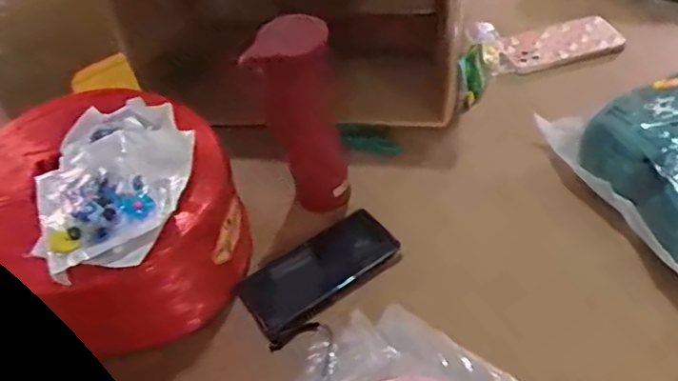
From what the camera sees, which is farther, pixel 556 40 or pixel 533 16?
pixel 533 16

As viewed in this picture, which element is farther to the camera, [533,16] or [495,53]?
[533,16]

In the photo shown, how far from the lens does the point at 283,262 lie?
0.647 m

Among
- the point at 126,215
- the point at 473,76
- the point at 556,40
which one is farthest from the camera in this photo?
the point at 556,40

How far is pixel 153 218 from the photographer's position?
50.5cm

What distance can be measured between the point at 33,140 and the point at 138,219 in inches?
7.76

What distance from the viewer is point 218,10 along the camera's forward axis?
2.848 ft

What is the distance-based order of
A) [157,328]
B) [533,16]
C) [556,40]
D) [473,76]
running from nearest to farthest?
1. [157,328]
2. [473,76]
3. [556,40]
4. [533,16]

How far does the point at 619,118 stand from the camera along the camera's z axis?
2.014ft

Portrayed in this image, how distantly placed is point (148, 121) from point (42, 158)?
113 millimetres

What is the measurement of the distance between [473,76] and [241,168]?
14.27 inches

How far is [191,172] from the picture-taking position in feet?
1.780

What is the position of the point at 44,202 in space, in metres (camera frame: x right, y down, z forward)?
(-0.262, 0.011, 0.535)

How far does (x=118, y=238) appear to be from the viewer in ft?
1.636

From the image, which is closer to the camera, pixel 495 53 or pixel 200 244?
pixel 200 244

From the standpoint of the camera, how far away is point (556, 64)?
80.6 cm

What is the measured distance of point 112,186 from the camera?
523 millimetres

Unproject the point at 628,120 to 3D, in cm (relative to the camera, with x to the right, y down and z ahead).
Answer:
(29.3, -7.1, 60.8)

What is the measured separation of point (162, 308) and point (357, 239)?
210 millimetres

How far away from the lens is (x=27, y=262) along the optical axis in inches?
20.23

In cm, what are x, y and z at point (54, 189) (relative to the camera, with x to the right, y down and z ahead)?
(-25.3, -0.1, 53.6)

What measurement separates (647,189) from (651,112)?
78 millimetres

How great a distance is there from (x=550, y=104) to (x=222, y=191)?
0.450 m
